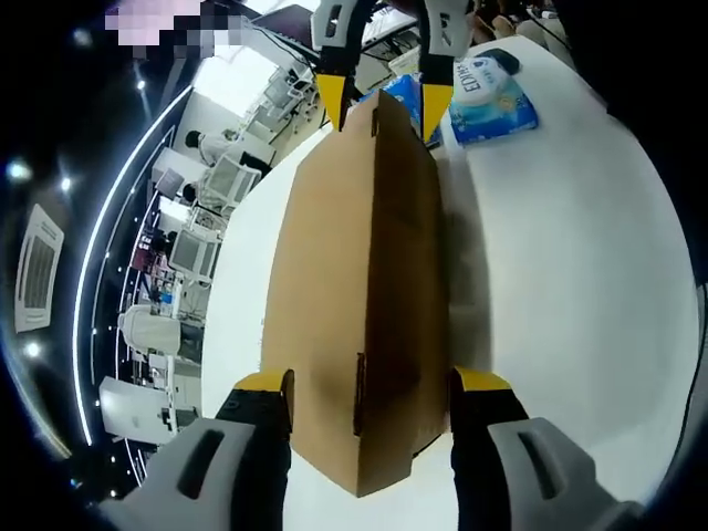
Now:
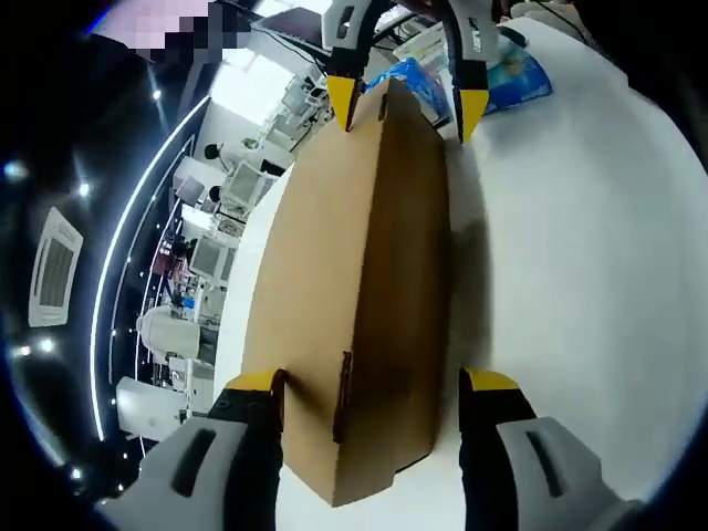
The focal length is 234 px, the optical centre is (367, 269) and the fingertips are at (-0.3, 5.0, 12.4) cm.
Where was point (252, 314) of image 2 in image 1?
[268, 318]
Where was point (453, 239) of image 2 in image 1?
[449, 248]
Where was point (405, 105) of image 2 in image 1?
[396, 122]
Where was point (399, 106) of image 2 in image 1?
[390, 123]
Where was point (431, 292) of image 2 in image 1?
[432, 297]
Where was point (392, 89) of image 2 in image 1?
[382, 103]
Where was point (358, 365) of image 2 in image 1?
[371, 364]
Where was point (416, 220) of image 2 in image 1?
[415, 231]
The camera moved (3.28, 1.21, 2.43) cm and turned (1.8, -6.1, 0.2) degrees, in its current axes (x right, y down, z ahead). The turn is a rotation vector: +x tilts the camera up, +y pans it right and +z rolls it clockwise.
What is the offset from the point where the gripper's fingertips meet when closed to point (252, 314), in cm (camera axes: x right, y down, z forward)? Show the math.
In image 1: (268, 318)
Lens distortion: too large to triangulate
Depth ≈ 17.4 cm
Right of the camera ≈ -9.5 cm
Down from the camera ≈ 3.7 cm
Offset = (right, down, depth) - fingertips = (-9.5, 3.7, 17.4) - (-0.3, 5.0, 12.4) = (-9.2, -1.3, 5.0) cm
Is that point where the fingertips would close? no
